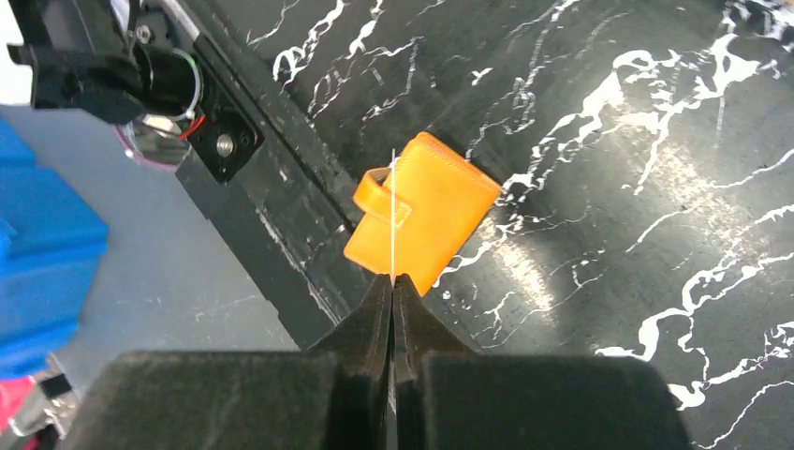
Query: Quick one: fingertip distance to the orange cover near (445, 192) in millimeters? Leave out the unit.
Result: 148
